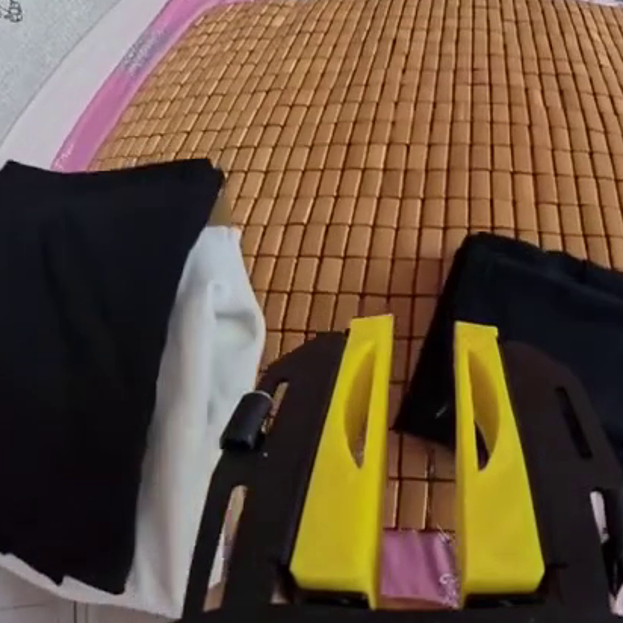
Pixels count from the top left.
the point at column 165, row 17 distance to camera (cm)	80
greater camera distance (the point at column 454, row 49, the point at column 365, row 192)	point at column 454, row 49
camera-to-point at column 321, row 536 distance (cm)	7
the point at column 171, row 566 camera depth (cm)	24
